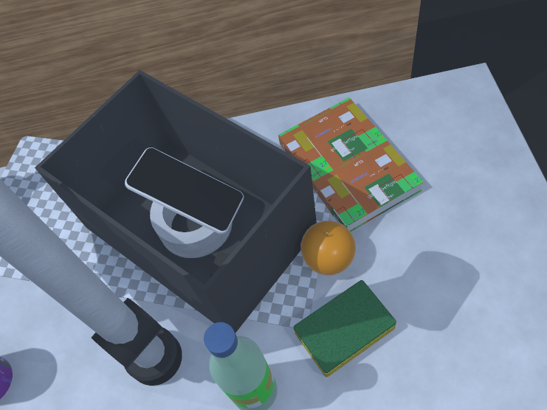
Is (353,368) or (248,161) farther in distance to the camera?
(248,161)

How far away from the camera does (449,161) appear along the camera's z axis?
879mm

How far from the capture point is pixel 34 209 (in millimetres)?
923

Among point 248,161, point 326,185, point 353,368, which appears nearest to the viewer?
point 353,368

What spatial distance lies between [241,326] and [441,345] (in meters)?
0.268

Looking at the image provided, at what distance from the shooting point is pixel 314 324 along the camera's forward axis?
74.7cm

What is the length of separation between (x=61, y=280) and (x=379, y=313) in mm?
410

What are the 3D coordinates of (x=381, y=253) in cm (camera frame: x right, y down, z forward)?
(15.5, 6.9, 81.6)

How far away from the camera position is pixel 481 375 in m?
0.716

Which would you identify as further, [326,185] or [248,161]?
[326,185]

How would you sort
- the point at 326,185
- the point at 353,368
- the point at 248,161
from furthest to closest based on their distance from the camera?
the point at 326,185
the point at 248,161
the point at 353,368

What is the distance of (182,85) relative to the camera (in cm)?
136.7

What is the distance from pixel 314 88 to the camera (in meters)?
1.460

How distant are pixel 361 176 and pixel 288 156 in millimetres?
186

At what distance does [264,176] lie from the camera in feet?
2.639

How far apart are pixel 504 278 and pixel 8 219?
2.058ft

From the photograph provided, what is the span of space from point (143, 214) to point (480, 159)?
530 mm

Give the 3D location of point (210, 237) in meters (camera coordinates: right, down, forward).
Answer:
(-0.089, 0.046, 0.809)

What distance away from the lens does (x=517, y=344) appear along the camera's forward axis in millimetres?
730

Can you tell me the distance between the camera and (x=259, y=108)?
4.881 ft

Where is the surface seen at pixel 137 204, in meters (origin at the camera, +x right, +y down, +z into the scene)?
(-0.214, -0.001, 0.901)

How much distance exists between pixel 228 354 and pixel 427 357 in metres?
0.313
